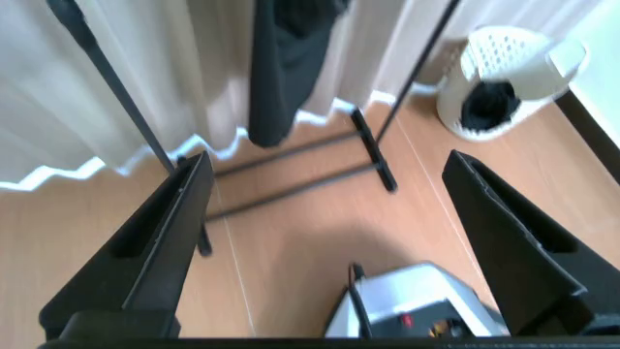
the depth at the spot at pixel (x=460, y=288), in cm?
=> Roughly 88.6 cm from the viewpoint.
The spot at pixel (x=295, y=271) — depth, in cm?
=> It's roughly 109.4 cm from the lens.
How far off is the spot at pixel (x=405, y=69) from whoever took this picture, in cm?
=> Its depth is about 127.6 cm.
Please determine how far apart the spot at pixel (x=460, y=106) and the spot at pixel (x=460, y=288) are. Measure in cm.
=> About 71.5 cm, straight-line.
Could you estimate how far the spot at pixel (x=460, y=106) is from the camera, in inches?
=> 48.9 in.
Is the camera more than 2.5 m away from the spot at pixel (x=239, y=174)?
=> No.
